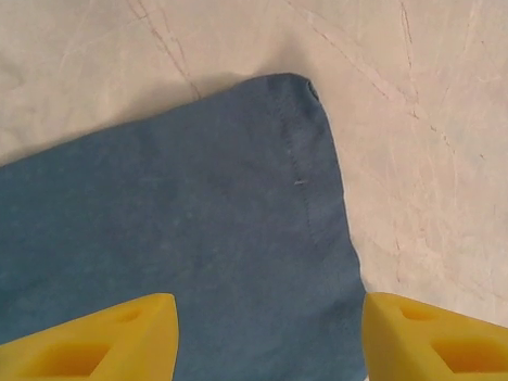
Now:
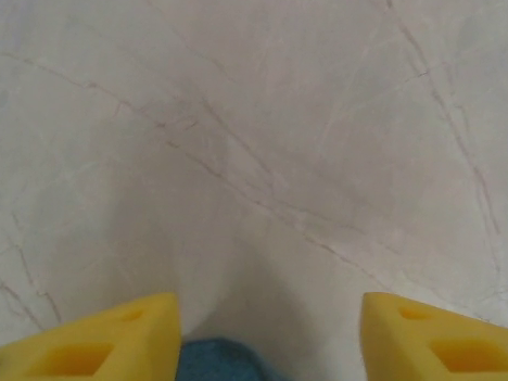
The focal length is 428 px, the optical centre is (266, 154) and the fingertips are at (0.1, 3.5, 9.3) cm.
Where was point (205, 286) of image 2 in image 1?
[260, 48]
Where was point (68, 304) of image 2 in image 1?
[188, 48]
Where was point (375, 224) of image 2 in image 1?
[349, 26]
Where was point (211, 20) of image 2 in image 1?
out of view
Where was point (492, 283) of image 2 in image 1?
[406, 71]
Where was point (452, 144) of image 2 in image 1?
out of view
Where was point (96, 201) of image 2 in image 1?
out of view
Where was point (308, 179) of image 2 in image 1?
out of view
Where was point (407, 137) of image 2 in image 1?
out of view
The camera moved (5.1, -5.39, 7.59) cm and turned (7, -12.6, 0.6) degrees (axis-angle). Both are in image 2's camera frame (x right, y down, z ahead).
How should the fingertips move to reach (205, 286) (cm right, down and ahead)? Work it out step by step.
Match in image 1: (260, 48)
Lens distortion: small
With the camera's turn undone = (260, 48) rotated by (-7, 12.6, -0.6) degrees = (354, 100)
Shift in y = 100 - 286 = -186 px
Pixels from centre = 100 - 154 = -54 px
Depth = (focal length * move down - pixels from centre * move ahead) / shift = (428 * (-5.39) - (-54) * 7.59) / (-186) = (-2306.92 - (-409.86)) / (-186) = -1897.06 / (-186) = 10.2 cm
Right of the camera = (x - centre x) * depth / focal length = (205 - 266) * 10.2 / 428 = -1.5 cm
Down from the camera = (y - centre y) * depth / focal length = (286 - 154) * 10.2 / 428 = 3.1 cm
From the fingertips = (right, down, depth) - fingertips = (-1.5, 3.1, 10.2) - (0.1, 3.5, 9.3) = (-1.6, -0.4, 0.9) cm
Between the fingers? maybe
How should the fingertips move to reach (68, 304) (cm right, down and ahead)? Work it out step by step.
Match in image 1: (188, 48)
Lens distortion: small
With the camera's turn undone = (188, 48) rotated by (-7, 12.6, -0.6) degrees = (283, 104)
Shift in x = 283 - 68 = 215 px
Pixels from centre = 283 - 266 = 17 px
Depth = (focal length * move right - pixels from centre * move ahead) / shift = (428 * 5.1 - 17 * 7.59) / 215 = (2182.8 - 129.03) / 215 = 2053.77 / 215 = 9.6 cm
Right of the camera = (x - centre x) * depth / focal length = (68 - 266) * 9.6 / 428 = -4.4 cm
Down from the camera = (y - centre y) * depth / focal length = (304 - 154) * 9.6 / 428 = 3.4 cm
From the fingertips = (right, down, depth) - fingertips = (-4.4, 3.4, 9.6) - (0.1, 3.5, 9.3) = (-4.5, -0.1, 0.3) cm
Between the fingers? maybe
